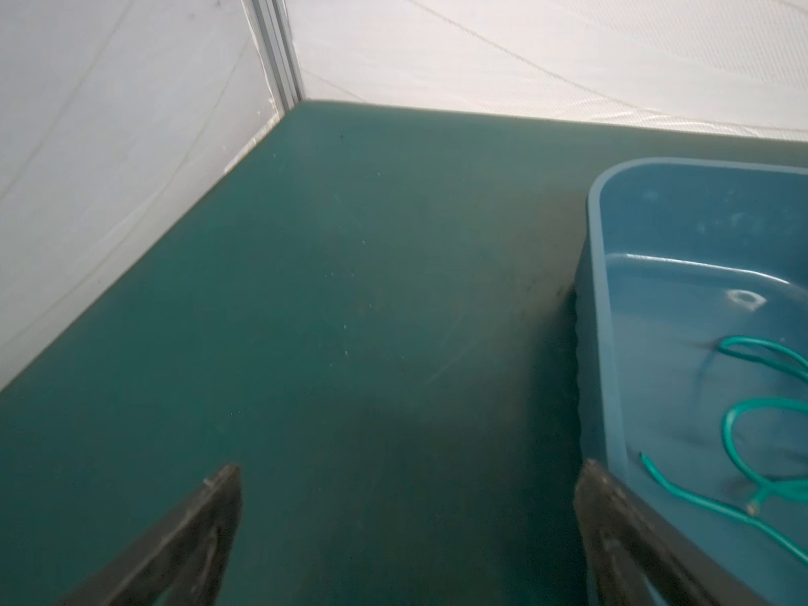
- Which direction and how far sideways to align the fingertips with the blue tub at (724, 249)? Report lengths in centimetres. Answer in JSON. Positive means right.
- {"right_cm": 20.2}
- Please tell me how far I should go up or down in the gripper's own frame to center on the blue tub at (724, 249). Report lengths in centimetres. Answer in JSON. Use signs: + is up.
- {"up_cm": 1.5}
- how far do I still have to push forward to be even with the blue tub at (724, 249)
Report lengths in centimetres. Answer in JSON.
- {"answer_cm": 13.6}
